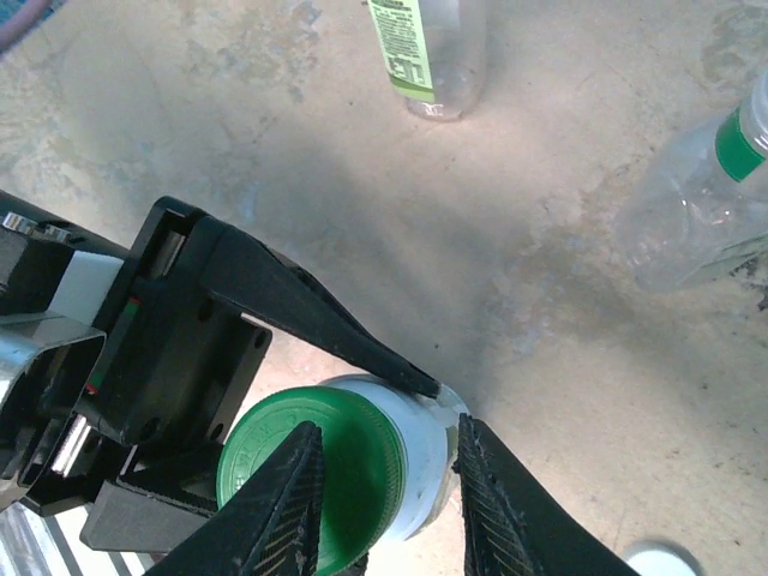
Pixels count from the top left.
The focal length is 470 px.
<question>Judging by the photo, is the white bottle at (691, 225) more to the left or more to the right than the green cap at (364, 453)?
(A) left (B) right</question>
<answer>B</answer>
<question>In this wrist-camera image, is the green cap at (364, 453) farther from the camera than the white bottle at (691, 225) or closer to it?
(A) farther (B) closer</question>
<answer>B</answer>
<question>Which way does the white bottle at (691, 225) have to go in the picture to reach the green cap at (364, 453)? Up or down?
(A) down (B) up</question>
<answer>A</answer>
